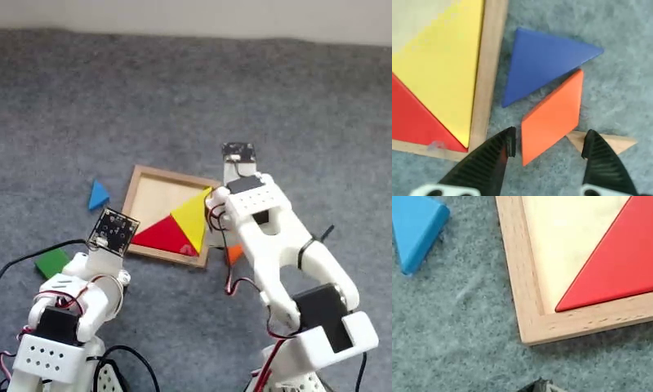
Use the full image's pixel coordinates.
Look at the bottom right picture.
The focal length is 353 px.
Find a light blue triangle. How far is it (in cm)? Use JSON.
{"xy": [413, 220], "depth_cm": 15.0}
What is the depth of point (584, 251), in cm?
14.3
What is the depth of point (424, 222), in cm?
14.9
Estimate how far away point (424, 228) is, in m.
0.149
